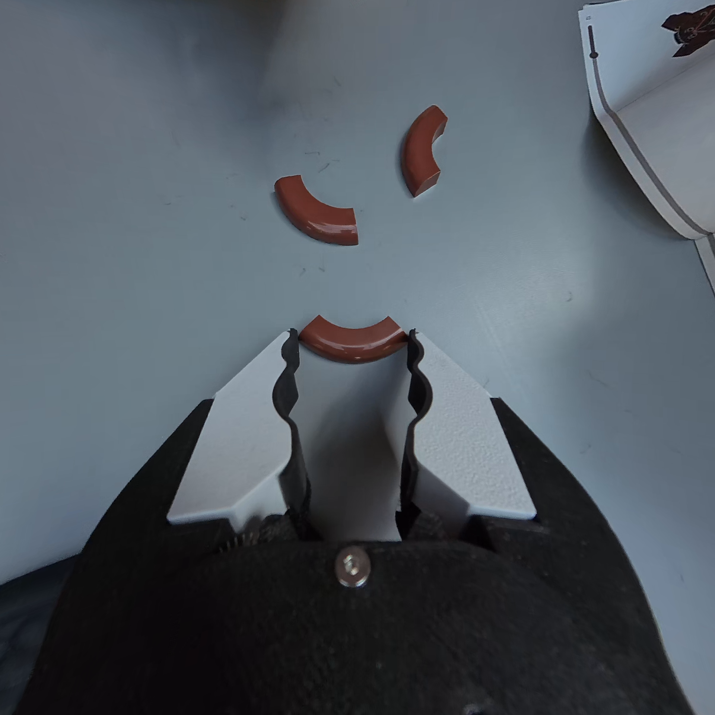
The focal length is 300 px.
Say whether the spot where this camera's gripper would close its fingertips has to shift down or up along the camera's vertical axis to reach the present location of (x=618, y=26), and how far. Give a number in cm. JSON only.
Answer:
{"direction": "up", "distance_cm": 19.6}

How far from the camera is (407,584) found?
48 millimetres

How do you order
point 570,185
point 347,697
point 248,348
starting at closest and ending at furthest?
point 347,697 < point 248,348 < point 570,185

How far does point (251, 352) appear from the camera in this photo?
15.4cm

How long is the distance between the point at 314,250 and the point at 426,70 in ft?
0.454

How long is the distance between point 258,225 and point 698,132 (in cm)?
21.8

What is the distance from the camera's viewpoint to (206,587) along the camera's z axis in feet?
0.157

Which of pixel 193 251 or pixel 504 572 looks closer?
pixel 504 572

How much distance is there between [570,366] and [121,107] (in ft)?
0.958

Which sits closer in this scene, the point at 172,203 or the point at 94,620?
the point at 94,620

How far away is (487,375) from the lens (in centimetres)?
15.5

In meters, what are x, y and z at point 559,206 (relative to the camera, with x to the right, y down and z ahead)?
(0.116, -0.086, 0.172)

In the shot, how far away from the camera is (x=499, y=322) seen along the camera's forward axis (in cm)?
16.0

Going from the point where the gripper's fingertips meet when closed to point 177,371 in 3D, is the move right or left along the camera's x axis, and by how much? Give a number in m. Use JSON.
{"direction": "left", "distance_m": 0.089}

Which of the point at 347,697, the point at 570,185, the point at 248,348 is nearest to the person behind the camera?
the point at 347,697

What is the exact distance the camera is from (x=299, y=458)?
0.076 m

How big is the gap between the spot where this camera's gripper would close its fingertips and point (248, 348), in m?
0.055

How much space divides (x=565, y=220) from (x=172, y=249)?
0.719 ft

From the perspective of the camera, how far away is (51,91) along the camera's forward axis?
0.576 ft

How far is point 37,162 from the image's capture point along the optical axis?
6.61 inches

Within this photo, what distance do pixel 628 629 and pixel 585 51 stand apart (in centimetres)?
29.6

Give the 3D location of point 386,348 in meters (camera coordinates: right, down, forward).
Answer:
(0.014, -0.005, 0.147)

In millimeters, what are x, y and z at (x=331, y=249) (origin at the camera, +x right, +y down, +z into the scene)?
(-14, -59, 164)

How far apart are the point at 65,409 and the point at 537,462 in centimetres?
20.0

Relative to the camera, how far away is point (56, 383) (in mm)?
148

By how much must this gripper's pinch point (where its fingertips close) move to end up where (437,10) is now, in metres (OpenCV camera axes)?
(0.053, -0.211, 0.041)
